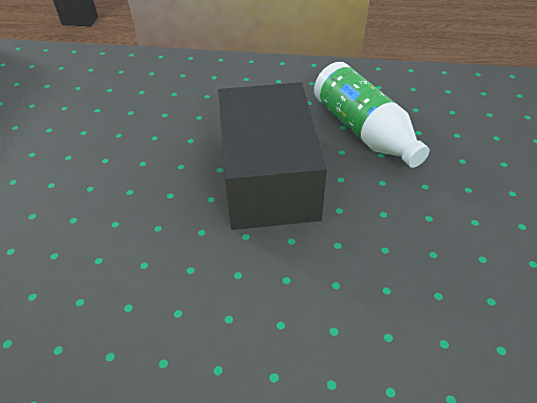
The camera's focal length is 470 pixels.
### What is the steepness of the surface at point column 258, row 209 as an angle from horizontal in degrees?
90°.

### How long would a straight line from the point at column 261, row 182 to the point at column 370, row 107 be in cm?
19.2 cm.

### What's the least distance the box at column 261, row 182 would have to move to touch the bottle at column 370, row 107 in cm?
4.7 cm.

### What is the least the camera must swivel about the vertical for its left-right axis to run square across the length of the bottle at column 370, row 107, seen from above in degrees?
28°.

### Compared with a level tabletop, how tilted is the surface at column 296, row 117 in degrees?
0°.

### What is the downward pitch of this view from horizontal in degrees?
48°.

